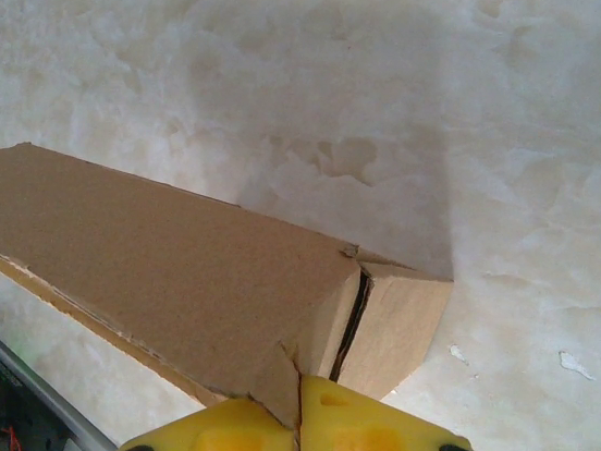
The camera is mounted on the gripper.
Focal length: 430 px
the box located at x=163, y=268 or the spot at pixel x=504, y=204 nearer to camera The box located at x=163, y=268.
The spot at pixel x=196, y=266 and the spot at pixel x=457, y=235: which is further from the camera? The spot at pixel x=457, y=235.
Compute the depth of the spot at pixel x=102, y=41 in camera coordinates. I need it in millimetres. About 379 mm.
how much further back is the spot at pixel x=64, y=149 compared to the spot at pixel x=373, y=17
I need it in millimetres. About 133 mm.
